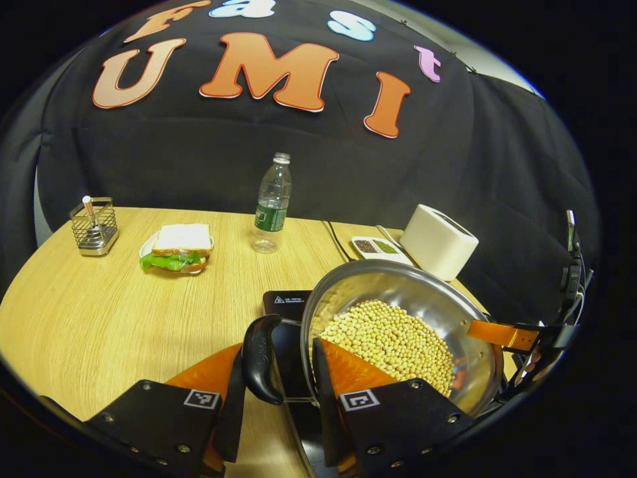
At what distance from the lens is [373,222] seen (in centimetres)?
83.9

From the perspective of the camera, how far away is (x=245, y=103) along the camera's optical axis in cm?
44.2

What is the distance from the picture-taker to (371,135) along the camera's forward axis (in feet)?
2.00

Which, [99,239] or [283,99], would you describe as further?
[283,99]

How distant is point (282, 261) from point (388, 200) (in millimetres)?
555

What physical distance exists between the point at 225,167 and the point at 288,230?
0.28 metres

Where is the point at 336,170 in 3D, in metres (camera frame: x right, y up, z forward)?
(0.064, 0.252, 0.658)

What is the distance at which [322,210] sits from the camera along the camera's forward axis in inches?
28.97

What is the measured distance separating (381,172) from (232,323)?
70.1cm

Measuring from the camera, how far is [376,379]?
8.4 cm

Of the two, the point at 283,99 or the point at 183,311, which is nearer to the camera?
the point at 183,311

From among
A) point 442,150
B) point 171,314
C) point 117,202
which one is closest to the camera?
point 171,314

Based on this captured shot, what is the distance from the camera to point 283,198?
0.38 metres

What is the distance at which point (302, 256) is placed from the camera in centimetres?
46.4

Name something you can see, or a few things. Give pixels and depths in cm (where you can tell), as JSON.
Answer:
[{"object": "steel pot", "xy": [452, 312], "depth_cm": 22.5}, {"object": "black induction cooktop", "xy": [288, 305], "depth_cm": 26.2}, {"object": "wire holder", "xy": [93, 226]}, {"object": "plate", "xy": [148, 247]}, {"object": "water bottle", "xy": [271, 206]}]

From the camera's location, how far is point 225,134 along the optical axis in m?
0.48

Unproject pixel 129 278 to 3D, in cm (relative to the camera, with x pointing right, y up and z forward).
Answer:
(-31.4, -7.7, 24.5)

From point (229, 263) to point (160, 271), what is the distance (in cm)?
13.5
